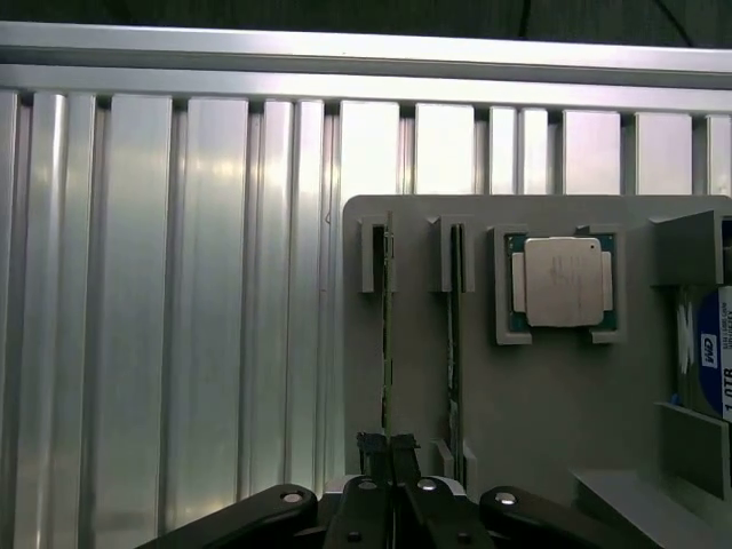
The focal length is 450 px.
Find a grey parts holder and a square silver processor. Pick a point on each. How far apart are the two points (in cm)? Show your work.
Grey parts holder: at (557, 399), depth ≈ 22.6 cm
Square silver processor: at (561, 292), depth ≈ 21.5 cm
Offset in the image plane ≈ 5.5 cm
Depth offset = 22.6 − 21.5 = 1.1 cm
Straight-line distance = √(offset in the image plane² + depth offset²) = √(5.5² + 1.1²) = 5.6 cm
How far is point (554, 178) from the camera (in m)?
0.240
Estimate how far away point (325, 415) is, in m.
0.232
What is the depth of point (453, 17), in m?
1.107
